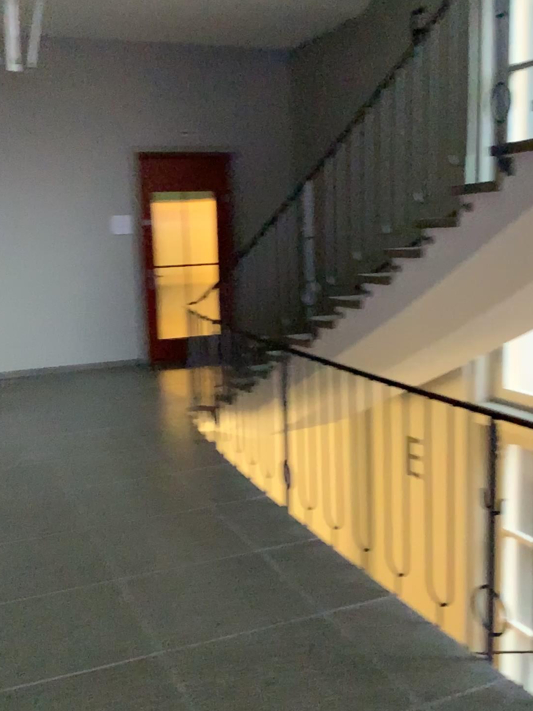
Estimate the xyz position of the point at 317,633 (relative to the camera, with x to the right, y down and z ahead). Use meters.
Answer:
(0.20, 1.06, 3.01)

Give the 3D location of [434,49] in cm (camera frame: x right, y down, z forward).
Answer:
(84, -153, 389)

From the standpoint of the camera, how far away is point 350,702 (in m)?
2.58

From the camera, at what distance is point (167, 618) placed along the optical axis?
313cm

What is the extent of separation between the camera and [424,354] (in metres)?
4.95

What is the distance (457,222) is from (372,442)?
4.26 feet

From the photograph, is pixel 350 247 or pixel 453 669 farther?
pixel 350 247

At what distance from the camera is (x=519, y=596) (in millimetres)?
2650

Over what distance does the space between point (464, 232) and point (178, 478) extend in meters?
2.30

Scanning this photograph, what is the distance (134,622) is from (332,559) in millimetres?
1017

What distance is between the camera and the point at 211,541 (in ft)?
12.8

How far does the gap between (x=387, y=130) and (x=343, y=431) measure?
1.79m

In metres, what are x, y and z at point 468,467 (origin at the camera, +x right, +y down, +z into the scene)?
(0.71, 0.40, 2.78)

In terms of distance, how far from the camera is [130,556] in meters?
3.73

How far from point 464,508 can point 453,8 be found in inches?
94.1

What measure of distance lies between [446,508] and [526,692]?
670 millimetres

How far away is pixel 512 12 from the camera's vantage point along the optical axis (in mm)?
3379

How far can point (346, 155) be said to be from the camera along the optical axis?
186 inches

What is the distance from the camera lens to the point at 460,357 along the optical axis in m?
5.02
